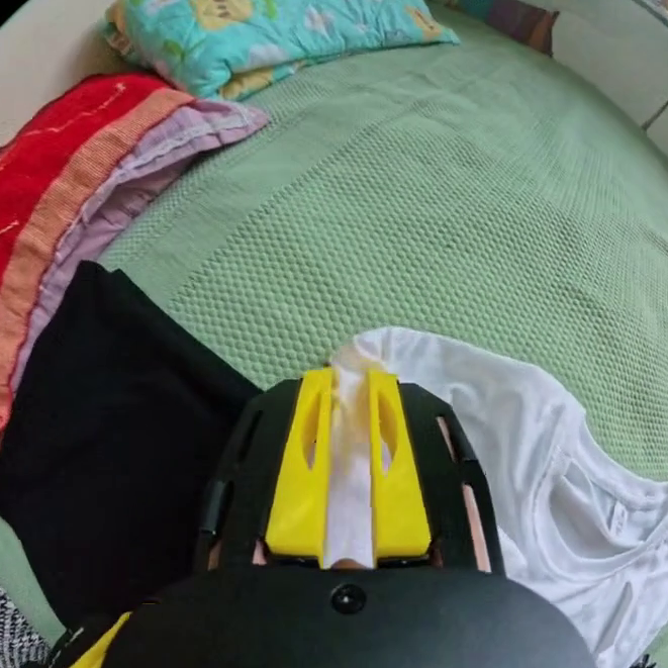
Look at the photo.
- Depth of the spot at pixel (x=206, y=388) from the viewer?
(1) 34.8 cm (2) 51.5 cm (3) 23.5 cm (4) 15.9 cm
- (4)
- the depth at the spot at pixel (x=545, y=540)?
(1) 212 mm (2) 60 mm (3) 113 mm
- (3)
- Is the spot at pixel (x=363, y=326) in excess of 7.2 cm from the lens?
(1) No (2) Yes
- (2)
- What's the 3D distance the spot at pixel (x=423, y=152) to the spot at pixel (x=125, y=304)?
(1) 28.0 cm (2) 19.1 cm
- (1)
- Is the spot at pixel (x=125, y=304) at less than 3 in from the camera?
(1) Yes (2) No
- (2)
